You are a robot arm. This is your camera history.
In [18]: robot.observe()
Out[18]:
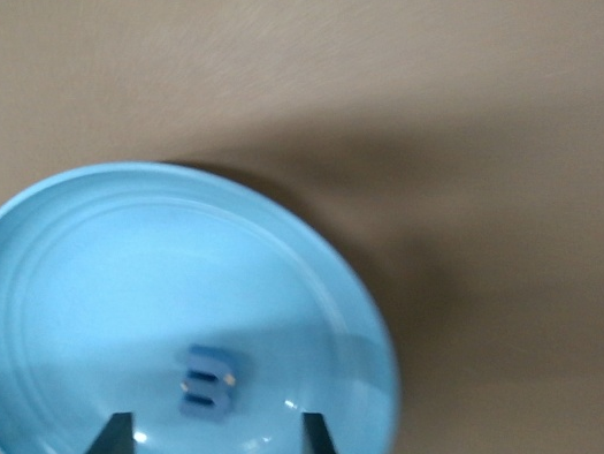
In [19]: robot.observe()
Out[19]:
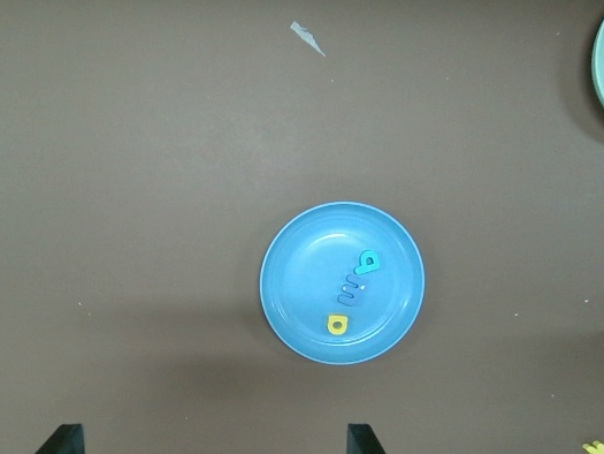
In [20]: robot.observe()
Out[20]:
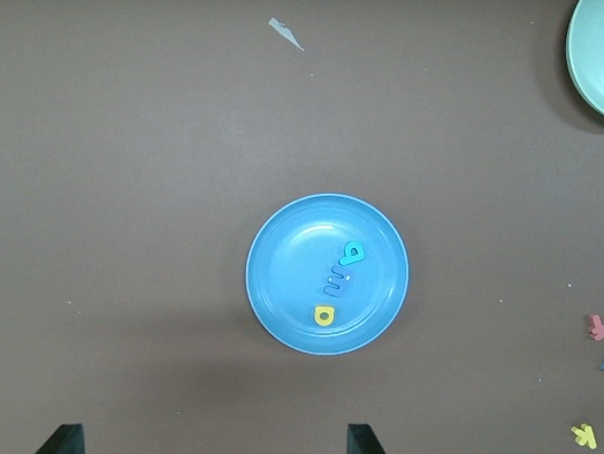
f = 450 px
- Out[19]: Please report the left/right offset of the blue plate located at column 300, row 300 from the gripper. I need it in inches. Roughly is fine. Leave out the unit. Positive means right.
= +3
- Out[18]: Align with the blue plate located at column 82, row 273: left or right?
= left
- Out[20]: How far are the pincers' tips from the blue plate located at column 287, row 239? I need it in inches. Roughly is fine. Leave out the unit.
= 16
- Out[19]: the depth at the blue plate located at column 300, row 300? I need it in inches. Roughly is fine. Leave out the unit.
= 22
